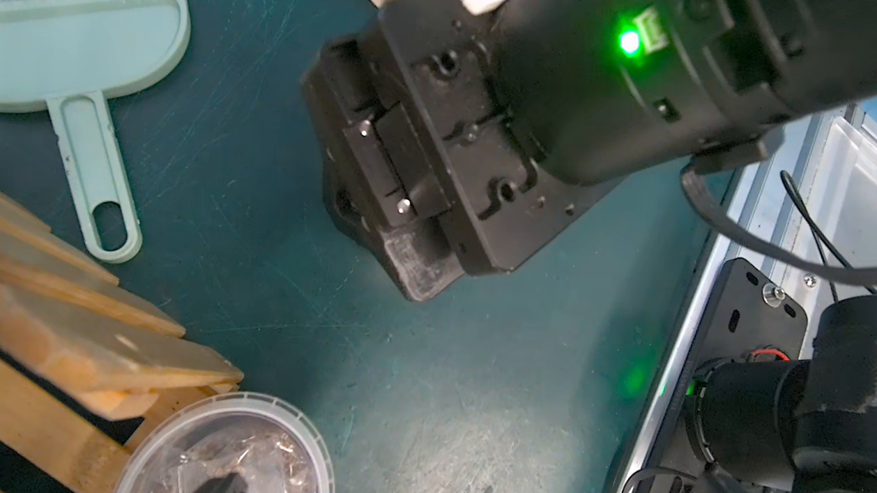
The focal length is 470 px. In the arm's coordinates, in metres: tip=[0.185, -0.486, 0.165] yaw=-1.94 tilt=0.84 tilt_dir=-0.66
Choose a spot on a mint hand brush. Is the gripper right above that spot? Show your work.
Mint hand brush: at (34, 40)
Where the gripper would land: (375, 428)
Gap right in the image ≈ -0.174 m
Gap up in the image ≈ 0.167 m
Image right, in the arm's axes = (cos(yaw), sin(yaw)) = (cos(-1.94), sin(-1.94)) = (-0.361, -0.933)
Image up, in the arm's axes = (-sin(yaw), cos(yaw)) = (0.933, -0.361)
Move = gap right × image right + gap up × image up = -0.174 × (-0.361, -0.933) + 0.167 × (0.933, -0.361) = (0.219, 0.102) m
New position = tip + move = (0.185, -0.486) + (0.219, 0.102) = (0.404, -0.384) m
Distance to move = √(0.219² + 0.102²) = 0.242 m
Lined up (within 0.02 m)? 0.242 ≥ 0.02, so no
